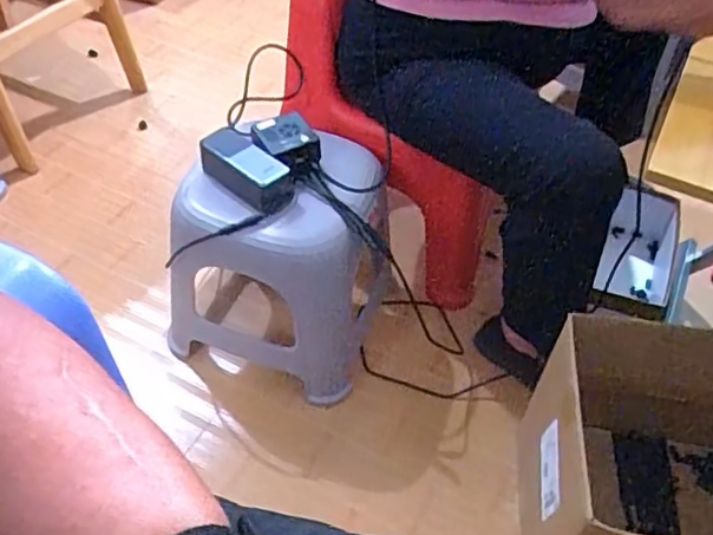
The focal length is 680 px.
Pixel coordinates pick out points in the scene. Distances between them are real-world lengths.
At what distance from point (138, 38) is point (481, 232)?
4.461 ft

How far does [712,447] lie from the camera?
95.6 cm

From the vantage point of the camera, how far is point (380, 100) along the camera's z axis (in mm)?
1180

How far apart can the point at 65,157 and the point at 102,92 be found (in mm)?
348

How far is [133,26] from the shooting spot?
200.3 centimetres

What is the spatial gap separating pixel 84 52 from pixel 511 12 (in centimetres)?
134.5

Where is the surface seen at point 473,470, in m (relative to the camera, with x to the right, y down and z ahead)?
(0.173, 0.299, 0.999)

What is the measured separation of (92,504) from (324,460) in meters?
0.81

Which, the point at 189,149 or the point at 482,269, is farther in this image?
the point at 189,149

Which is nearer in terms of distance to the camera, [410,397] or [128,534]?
[128,534]

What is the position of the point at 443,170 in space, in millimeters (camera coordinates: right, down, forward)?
(138, -153, 1073)

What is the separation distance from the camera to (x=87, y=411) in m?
0.27

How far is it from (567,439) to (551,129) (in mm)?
452

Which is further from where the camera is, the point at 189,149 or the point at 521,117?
the point at 189,149

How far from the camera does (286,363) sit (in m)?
1.01

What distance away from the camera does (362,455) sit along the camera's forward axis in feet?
3.36

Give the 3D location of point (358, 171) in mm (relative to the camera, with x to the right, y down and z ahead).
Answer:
(3, -149, 1055)

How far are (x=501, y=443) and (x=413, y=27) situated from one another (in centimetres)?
64.0

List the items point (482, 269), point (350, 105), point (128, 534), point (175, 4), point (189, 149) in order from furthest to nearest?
point (175, 4), point (189, 149), point (482, 269), point (350, 105), point (128, 534)

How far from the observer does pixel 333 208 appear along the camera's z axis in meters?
0.96

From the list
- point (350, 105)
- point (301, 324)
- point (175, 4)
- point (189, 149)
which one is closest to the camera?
point (301, 324)

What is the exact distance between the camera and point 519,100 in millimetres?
1057

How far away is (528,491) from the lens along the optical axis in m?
0.96
